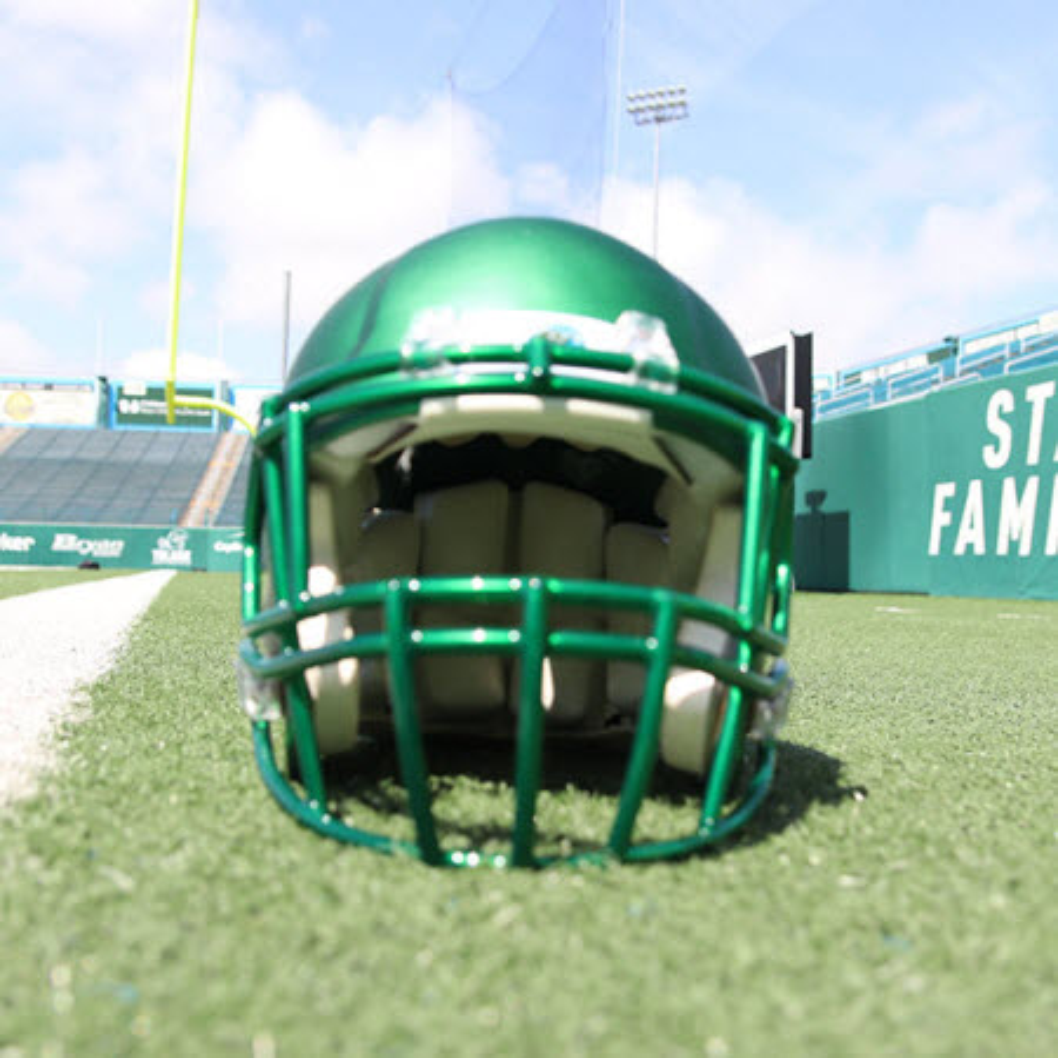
Question: the green football helmet how wide
In meters, please. Answer in JSON.
Answer: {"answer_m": 0.225}

Question: How far is the green football helmet from where the picture was taken, in meters? Answer in JSON.
Answer: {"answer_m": 0.676}

